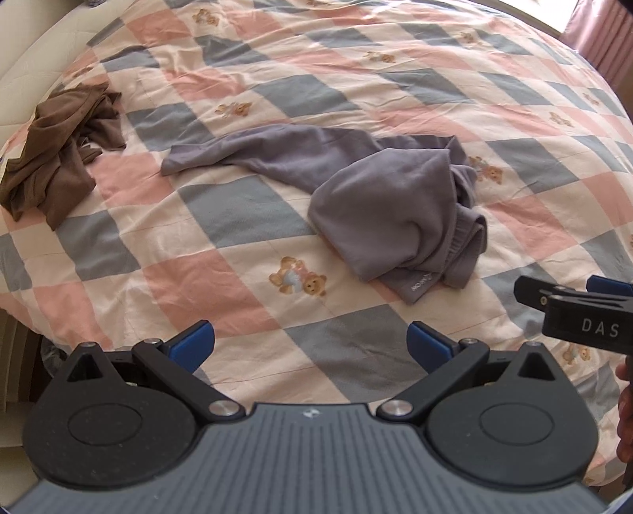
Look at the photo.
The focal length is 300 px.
Question: Tell me the distance between the point at (399, 386) and the point at (95, 150). Answer in cm. Tell me briefly.
Answer: Straight-line distance, the point at (399, 386) to the point at (95, 150): 62.6 cm.

Question: Please report the distance between the lens and the point at (194, 311). Answer in cm. Tell me briefly.
Answer: The point at (194, 311) has a depth from the camera of 37.5 cm.

Question: From where this photo was taken, how far away is the point at (95, 150)? Answer in cm. Tell me briefly.
Answer: Seen from the camera, the point at (95, 150) lies at a depth of 41.3 cm.

Question: Depth of the point at (399, 386) from the viewer? Answer in cm. Tell me briefly.
Answer: The distance from the camera to the point at (399, 386) is 33.0 cm.

